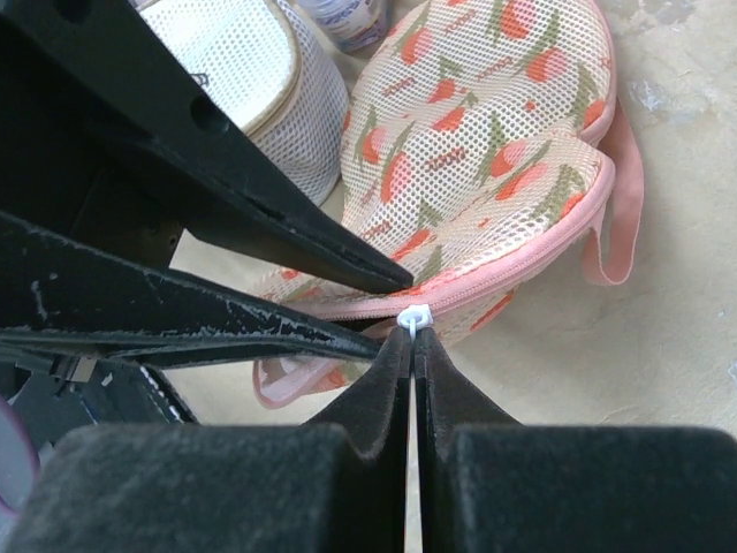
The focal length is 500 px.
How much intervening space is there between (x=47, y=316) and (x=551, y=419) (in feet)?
0.788

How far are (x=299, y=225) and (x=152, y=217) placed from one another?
0.147ft

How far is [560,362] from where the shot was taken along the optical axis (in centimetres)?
26.6

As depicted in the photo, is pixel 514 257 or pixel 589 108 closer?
pixel 514 257

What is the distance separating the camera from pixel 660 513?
0.094ft

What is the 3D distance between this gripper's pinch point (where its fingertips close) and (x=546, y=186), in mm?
70

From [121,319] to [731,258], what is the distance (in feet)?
0.886

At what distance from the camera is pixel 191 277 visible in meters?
0.115

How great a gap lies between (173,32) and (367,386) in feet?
1.112

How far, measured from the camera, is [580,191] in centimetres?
15.5

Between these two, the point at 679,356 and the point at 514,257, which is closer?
the point at 514,257

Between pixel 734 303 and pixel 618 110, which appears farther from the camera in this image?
pixel 618 110

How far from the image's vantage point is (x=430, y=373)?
10.2 cm

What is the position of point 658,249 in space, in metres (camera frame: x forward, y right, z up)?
(0.254, 0.157, 0.015)

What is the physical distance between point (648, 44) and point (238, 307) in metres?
0.296

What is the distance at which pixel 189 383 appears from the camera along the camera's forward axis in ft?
1.307

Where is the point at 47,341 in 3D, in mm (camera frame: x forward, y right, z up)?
(100, -61, -12)

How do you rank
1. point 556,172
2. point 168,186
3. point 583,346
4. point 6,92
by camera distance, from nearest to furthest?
point 6,92 < point 168,186 < point 556,172 < point 583,346

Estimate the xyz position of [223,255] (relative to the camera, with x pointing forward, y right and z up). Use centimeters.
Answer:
(41.5, -11.5, 1.7)

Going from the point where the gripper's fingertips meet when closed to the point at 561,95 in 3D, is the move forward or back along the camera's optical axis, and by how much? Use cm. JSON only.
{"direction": "forward", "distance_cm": 8.5}

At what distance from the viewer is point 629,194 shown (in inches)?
9.98

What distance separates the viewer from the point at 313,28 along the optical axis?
41.5cm

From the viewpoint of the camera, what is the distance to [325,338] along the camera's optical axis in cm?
13.7

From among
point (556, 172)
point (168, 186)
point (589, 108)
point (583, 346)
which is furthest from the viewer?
point (583, 346)

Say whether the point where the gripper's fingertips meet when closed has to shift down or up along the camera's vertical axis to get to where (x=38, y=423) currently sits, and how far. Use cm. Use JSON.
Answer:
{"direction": "down", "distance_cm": 11.3}

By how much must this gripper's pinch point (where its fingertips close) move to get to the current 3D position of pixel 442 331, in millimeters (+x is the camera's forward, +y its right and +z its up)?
(13, 11, 0)

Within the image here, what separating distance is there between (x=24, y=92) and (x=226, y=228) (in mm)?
52
